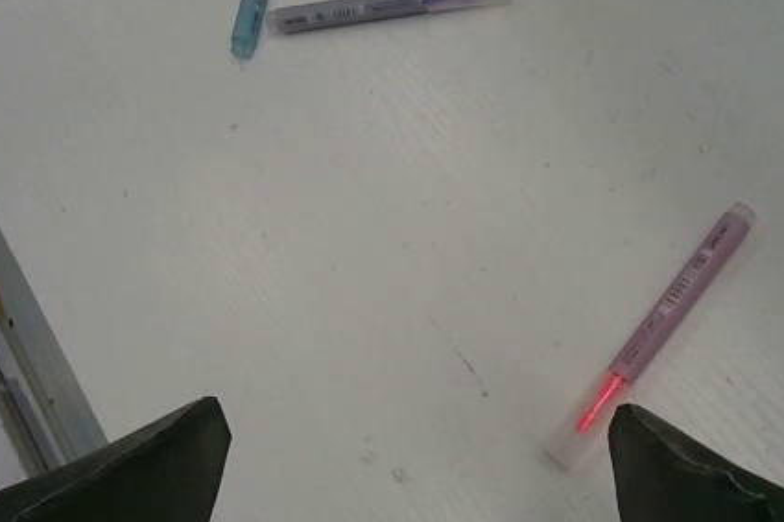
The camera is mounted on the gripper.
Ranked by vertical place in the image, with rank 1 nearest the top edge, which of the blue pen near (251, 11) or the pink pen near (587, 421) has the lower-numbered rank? the blue pen
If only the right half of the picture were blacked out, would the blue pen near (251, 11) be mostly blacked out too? no
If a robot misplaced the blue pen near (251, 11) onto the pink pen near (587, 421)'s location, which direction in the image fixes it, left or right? left
